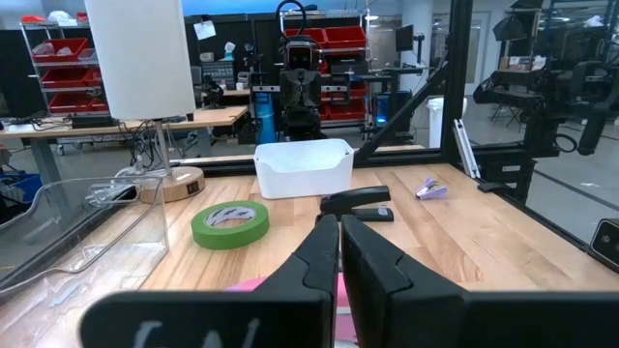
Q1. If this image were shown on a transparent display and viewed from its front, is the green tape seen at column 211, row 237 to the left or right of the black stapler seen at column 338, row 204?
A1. left

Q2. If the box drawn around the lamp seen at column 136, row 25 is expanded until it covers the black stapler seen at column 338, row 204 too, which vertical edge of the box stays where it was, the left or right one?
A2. left

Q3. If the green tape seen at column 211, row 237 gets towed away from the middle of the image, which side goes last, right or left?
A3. right

